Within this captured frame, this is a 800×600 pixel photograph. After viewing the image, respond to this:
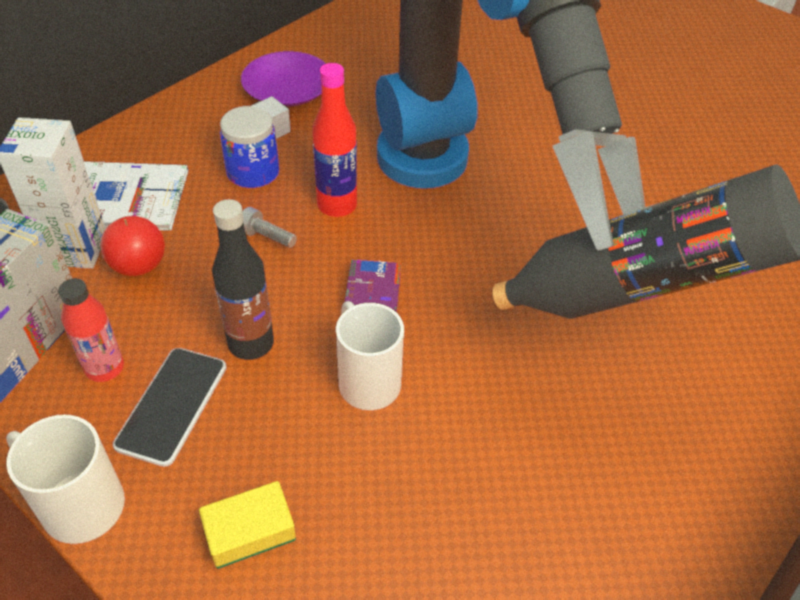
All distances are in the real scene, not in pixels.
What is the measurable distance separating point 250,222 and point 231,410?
0.976ft

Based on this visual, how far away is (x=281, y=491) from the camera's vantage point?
88.6cm

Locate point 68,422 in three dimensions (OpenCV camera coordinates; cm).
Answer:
(-34.3, 12.7, 85.5)

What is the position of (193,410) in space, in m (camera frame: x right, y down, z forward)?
(-0.246, 0.131, 0.982)

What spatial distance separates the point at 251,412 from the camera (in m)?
0.993

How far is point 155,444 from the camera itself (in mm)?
951

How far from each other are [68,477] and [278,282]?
36.6 cm

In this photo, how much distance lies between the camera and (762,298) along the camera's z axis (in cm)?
113.7

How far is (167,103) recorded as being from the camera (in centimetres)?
138.6

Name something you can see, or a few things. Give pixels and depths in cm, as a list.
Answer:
- bolt (265, 228): 116.1 cm
- bottle (240, 286): 93.9 cm

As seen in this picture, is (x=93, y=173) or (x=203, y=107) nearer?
(x=93, y=173)

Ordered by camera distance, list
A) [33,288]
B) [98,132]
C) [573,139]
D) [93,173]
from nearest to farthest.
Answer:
[573,139], [33,288], [93,173], [98,132]

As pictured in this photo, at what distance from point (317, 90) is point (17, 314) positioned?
0.653 meters

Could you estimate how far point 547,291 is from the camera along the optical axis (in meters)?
0.840

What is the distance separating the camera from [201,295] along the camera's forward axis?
1111 millimetres

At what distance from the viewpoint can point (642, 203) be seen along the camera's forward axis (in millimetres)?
861

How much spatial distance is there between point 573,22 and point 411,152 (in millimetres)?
470
